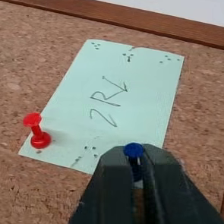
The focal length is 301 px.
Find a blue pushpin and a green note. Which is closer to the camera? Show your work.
Blue pushpin: pixel (133, 152), depth ≈ 9.5 cm
Green note: pixel (111, 105), depth ≈ 12.5 cm
Compare the depths: 9.5 < 12.5
Closer to the camera: blue pushpin
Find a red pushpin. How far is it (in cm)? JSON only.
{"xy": [37, 133], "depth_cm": 10.8}
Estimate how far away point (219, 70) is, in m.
0.139
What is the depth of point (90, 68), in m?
0.140
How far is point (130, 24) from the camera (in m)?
0.160
